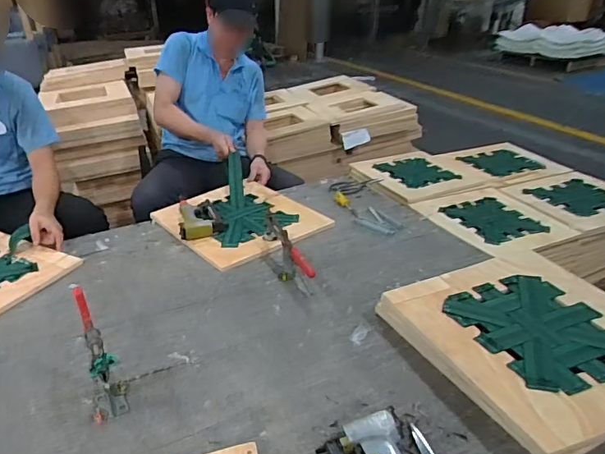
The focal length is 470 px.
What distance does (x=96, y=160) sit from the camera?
2107 mm

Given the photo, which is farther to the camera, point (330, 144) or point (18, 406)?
point (330, 144)

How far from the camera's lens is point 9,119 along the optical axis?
1436 mm

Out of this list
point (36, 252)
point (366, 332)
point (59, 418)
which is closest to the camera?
point (59, 418)

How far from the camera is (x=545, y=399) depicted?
753 millimetres

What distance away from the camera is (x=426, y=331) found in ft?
2.960

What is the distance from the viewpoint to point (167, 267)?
1.209 metres

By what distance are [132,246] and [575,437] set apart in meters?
1.113

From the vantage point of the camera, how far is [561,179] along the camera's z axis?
2086 millimetres

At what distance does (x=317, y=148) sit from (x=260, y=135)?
2.223ft

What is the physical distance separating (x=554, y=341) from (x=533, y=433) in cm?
22.8

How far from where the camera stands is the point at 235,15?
175.7 centimetres

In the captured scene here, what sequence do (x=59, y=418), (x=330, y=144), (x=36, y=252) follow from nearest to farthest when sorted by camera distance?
(x=59, y=418) → (x=36, y=252) → (x=330, y=144)

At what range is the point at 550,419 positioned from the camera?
0.722 meters

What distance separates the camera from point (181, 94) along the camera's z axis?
1818mm

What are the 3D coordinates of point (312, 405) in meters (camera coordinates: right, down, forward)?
(0.017, 0.321, 0.824)

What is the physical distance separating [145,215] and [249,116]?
67.7 centimetres

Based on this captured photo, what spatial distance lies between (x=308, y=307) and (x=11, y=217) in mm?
1092

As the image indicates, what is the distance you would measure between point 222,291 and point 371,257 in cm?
42.6

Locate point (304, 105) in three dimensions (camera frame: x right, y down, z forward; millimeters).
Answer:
(4, -727, 2901)

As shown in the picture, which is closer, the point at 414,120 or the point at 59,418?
the point at 59,418

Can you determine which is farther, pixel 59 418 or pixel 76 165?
pixel 76 165

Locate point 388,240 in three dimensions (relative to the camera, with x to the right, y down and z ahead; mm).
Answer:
(239, 40, 1358)
